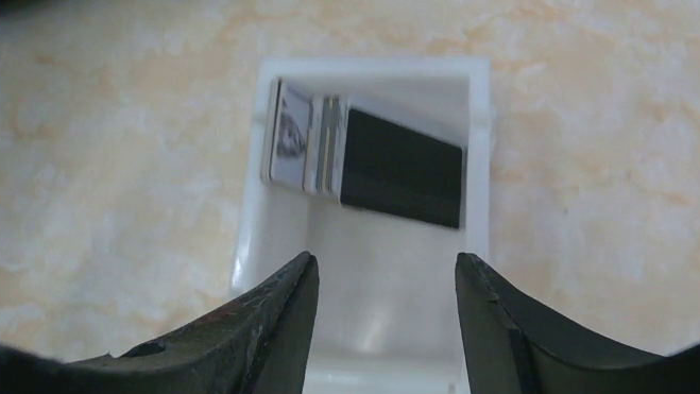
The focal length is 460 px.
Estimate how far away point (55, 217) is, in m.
0.32
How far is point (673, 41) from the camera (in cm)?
30.4
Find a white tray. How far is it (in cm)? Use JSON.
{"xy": [386, 349], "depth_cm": 27.7}
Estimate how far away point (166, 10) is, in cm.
34.6
